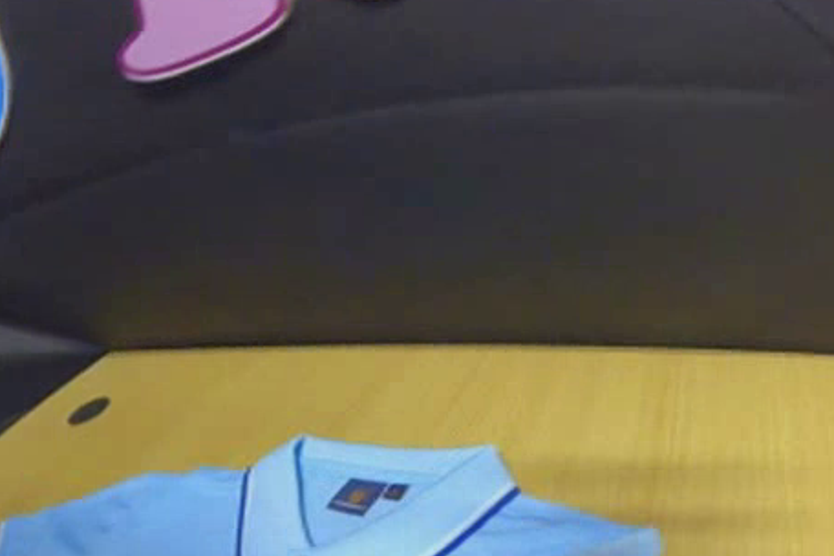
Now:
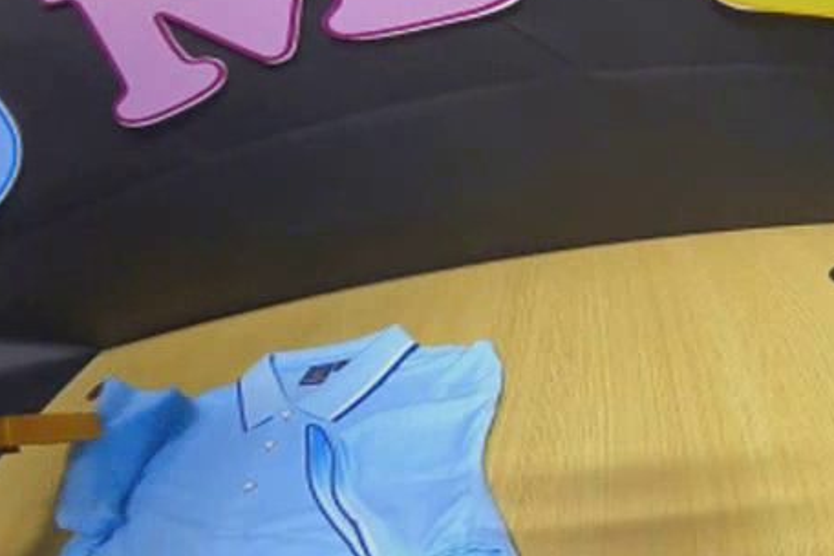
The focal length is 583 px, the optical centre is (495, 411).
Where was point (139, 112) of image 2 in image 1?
[154, 60]
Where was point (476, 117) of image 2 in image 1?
[681, 138]
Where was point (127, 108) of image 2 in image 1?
[138, 54]
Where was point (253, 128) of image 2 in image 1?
[325, 98]
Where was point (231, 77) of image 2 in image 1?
[297, 13]
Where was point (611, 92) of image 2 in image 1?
out of view
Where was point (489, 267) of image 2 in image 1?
[633, 354]
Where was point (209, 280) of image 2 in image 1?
[243, 298]
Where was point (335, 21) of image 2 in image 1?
out of view
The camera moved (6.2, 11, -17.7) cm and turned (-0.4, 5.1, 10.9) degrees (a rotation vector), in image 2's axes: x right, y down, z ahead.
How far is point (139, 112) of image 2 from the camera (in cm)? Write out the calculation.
Match in image 1: (154, 60)
Lens distortion: too large to triangulate
Depth by eye ≈ 42.5 cm
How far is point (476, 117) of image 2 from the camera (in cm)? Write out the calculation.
Match in image 1: (681, 138)
Lens distortion: too large to triangulate
Depth by eye ≈ 47.2 cm
